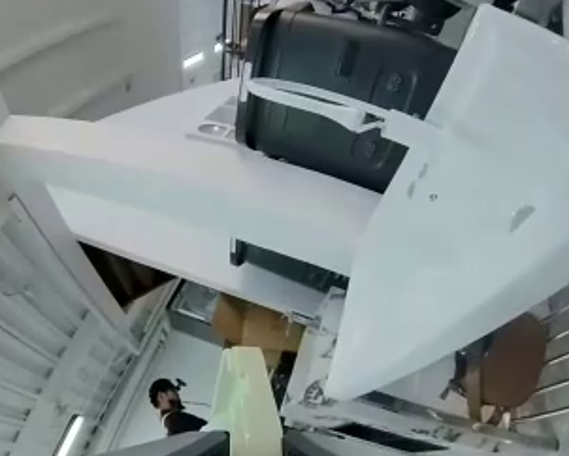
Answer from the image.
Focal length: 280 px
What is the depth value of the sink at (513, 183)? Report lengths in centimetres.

about 26.0 cm

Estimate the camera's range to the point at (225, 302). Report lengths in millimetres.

about 1787 mm

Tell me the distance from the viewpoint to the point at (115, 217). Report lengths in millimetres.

about 1891 mm

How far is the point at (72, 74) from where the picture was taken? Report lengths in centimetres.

about 387.7 cm

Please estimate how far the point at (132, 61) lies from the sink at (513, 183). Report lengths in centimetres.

about 627.3 cm

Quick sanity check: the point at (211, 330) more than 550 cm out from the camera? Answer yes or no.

no

